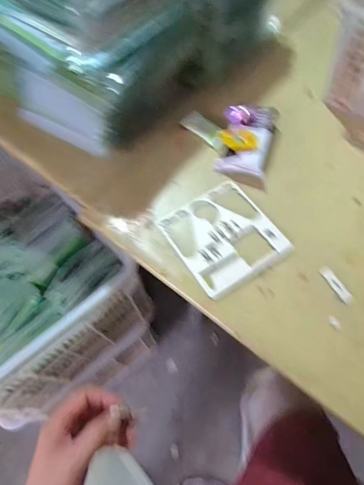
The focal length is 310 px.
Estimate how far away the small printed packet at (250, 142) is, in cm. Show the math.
Opposite edges: (255, 106), (240, 183)
Physical size ≈ 12.8 cm
Size in the image = sqrt((255 - 240)^2 + (183 - 106)^2) = 78 px
Depth = focal length * physical size / size in the image = 310 * 12.8 / 78 = 50.9 cm
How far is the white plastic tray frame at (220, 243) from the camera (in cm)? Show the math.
Opposite edges: (195, 198), (253, 278)
Physical size ≈ 14.2 cm
Size in the image = sqrt((253 - 195)^2 + (278 - 198)^2) = 99 px
Depth = focal length * physical size / size in the image = 310 * 14.2 / 99 = 44.5 cm
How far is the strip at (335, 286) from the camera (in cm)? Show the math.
Opposite edges: (322, 268), (350, 302)
Physical size ≈ 5.9 cm
Size in the image = sqrt((350 - 322)^2 + (302 - 268)^2) = 44 px
Depth = focal length * physical size / size in the image = 310 * 5.9 / 44 = 41.6 cm
